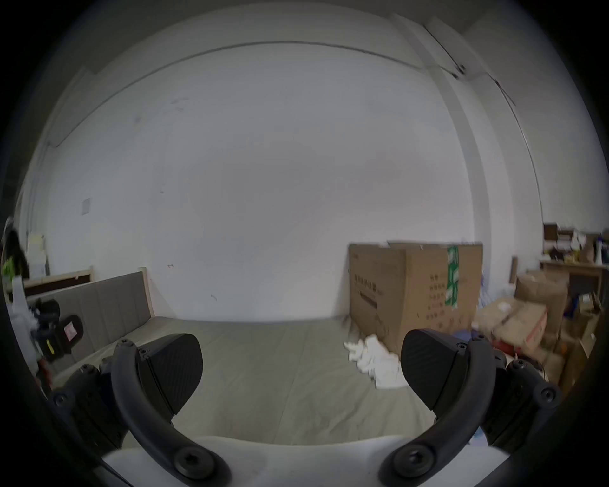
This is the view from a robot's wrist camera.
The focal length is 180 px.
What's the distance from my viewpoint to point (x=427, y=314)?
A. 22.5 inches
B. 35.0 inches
A
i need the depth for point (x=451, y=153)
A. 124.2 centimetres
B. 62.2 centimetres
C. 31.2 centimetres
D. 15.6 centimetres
A
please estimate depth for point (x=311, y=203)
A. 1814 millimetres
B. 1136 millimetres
B
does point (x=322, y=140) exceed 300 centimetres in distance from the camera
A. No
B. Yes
A
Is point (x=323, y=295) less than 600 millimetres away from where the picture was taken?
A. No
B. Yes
A
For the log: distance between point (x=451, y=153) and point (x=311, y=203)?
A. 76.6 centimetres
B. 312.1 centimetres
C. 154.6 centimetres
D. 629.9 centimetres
C
